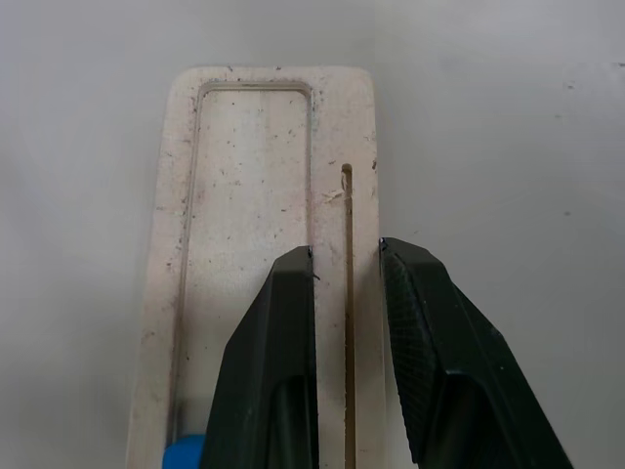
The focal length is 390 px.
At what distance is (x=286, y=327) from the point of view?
0.067 m

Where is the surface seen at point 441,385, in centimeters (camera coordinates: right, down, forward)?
(2.0, 2.3, 6.0)

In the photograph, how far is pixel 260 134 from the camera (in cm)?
11.2

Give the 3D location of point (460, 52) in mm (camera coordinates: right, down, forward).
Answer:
(48, -60, 125)

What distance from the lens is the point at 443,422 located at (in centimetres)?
6.2

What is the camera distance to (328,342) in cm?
9.4

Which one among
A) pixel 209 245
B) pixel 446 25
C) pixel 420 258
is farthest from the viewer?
pixel 446 25

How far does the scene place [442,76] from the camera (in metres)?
0.122

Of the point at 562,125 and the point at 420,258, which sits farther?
the point at 562,125

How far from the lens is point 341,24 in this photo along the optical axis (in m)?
0.123

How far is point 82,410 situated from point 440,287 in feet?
0.296

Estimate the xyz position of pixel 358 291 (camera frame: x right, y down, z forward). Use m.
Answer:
(0.012, 0.014, 0.097)

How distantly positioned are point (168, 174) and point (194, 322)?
0.138ft

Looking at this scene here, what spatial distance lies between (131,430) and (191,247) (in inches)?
1.85

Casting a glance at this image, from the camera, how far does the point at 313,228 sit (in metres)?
0.103

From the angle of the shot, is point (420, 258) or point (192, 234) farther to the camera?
point (192, 234)

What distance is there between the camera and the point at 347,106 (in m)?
0.112

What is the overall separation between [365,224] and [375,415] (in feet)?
0.154

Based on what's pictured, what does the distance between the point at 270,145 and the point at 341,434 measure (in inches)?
3.08

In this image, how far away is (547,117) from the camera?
0.395 ft

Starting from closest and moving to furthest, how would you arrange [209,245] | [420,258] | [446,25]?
[420,258] < [209,245] < [446,25]

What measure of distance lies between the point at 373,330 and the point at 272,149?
0.188ft
